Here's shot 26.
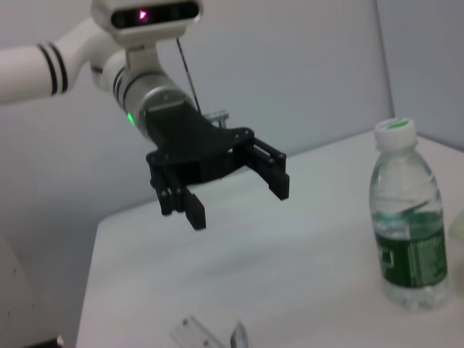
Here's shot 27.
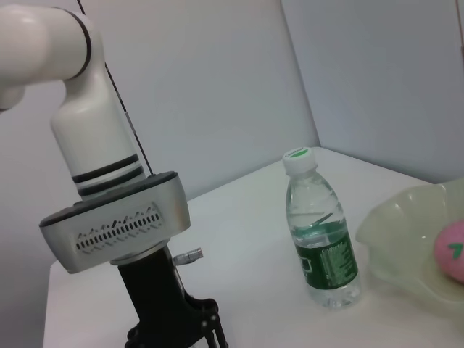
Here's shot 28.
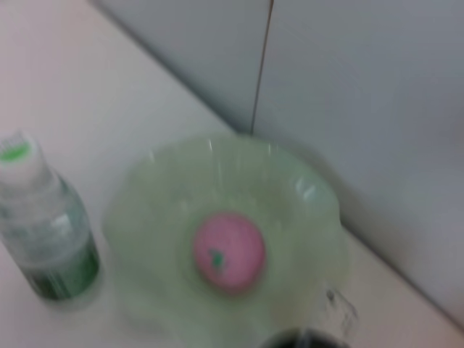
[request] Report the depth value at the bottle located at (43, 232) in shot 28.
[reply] 30 centimetres or so.
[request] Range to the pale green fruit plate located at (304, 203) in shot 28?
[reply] Estimated at 43 centimetres.
